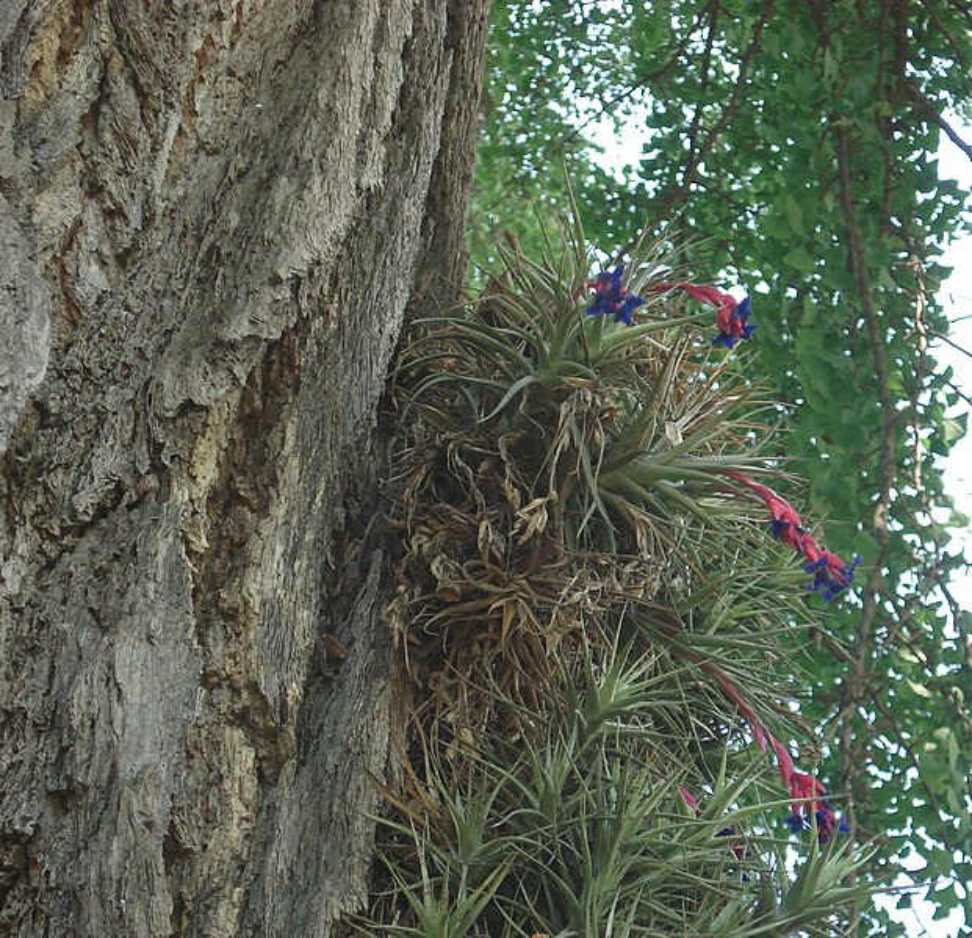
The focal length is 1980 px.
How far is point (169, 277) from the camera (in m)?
1.432
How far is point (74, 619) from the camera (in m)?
1.330
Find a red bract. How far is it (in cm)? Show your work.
Pixel: (802, 542)
Edges: (741, 473), (844, 589)
Size in pixels = √((844 - 741)² + (589 - 473)²) = 155 px
Real size ≈ 12.0 cm
Depth = focal length · real size / size in pixels = 1980 · 12.0 / 155 = 153.3 cm
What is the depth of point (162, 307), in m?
1.422
